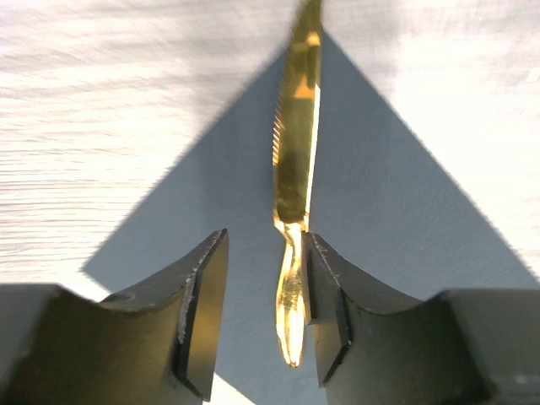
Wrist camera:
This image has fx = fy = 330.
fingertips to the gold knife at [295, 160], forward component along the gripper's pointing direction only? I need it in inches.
The gold knife at [295, 160]: 1.5 inches.
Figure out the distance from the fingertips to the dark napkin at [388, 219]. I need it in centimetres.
I'd put it at 7.2 centimetres.
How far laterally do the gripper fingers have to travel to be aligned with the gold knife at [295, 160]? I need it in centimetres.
That's 1.5 centimetres to the right.
